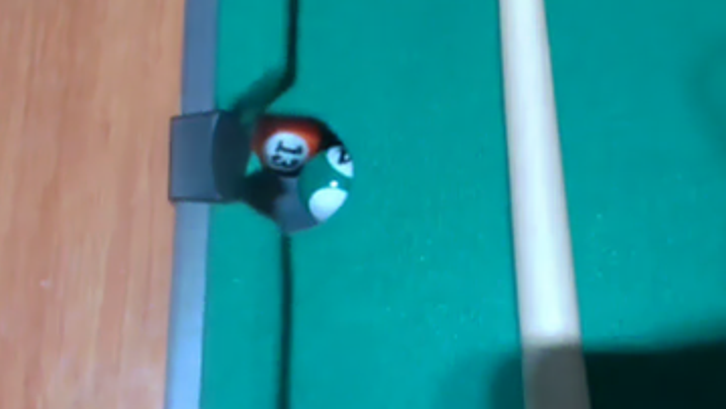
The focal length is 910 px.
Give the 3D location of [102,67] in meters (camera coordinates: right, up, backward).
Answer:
(-0.090, 0.047, -0.326)

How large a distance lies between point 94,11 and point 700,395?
237 millimetres

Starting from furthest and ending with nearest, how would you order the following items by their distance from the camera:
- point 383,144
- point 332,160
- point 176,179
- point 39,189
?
point 39,189, point 332,160, point 383,144, point 176,179

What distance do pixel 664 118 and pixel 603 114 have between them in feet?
0.057

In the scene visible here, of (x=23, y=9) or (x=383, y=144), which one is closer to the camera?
(x=383, y=144)

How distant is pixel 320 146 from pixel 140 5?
9.4 centimetres

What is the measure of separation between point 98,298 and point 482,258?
133mm

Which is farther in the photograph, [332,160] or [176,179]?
[332,160]

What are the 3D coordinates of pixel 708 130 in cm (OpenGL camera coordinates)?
(9.9, 2.1, -26.0)

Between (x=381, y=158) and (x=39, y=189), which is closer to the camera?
(x=381, y=158)

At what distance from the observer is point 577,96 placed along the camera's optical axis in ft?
0.865

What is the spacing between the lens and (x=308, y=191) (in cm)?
28.7

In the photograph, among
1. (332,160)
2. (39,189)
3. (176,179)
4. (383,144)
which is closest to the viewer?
(176,179)

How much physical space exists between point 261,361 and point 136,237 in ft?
0.321

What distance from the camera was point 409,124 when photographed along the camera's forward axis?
0.263 m

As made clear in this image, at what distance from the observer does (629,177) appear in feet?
0.845

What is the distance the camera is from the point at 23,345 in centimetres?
30.3

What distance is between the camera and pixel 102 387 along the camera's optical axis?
299mm

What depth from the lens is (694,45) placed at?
26.7cm

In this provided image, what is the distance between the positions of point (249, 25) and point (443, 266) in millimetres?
84

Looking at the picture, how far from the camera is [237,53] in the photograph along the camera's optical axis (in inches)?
9.87

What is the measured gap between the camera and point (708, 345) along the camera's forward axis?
0.245 meters

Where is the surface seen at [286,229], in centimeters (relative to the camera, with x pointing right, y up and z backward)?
(-2.1, -0.7, -25.5)
